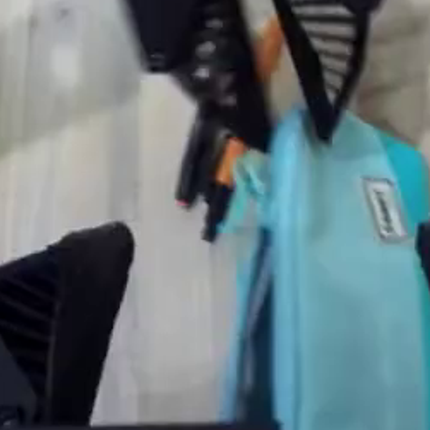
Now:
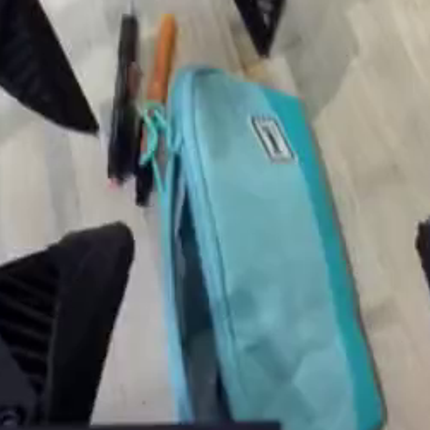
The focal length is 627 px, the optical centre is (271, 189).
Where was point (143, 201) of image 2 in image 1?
[211, 235]
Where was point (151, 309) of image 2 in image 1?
[200, 368]
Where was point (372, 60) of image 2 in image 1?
out of view
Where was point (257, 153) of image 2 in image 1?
[365, 229]
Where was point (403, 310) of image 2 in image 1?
out of view
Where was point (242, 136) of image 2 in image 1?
[349, 203]
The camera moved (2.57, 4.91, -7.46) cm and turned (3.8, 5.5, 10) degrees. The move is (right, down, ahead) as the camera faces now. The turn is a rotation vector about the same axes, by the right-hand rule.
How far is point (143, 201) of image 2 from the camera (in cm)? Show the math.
Same point in image 1: (211, 235)
Lens distortion: small
With the camera's turn undone = (211, 235) rotated by (-3.8, -5.5, -10) degrees = (162, 293)
Parallax in y = 293 − 201 = 92 px
Pixels from centre = 293 − 189 = 104 px
Depth = (focal length × move down − pixels from centre × move ahead) ÷ parallax = (627 × 4.91 − 104 × (-7.46)) ÷ 92 = (3078.57 − (-775.84)) ÷ 92 = 3854.41 ÷ 92 = 41.9 cm
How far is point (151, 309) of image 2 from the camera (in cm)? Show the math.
Same point in image 1: (200, 368)
Lens distortion: small
With the camera's turn undone = (200, 368) rotated by (-3.8, -5.5, -10) degrees = (173, 432)
Parallax in y = 432 − 309 = 123 px
Pixels from centre = 432 − 189 = 243 px
Depth = (focal length × move down − pixels from centre × move ahead) ÷ parallax = (627 × 4.91 − 243 × (-7.46)) ÷ 123 = (3078.57 − (-1812.78)) ÷ 123 = 4891.35 ÷ 123 = 39.8 cm
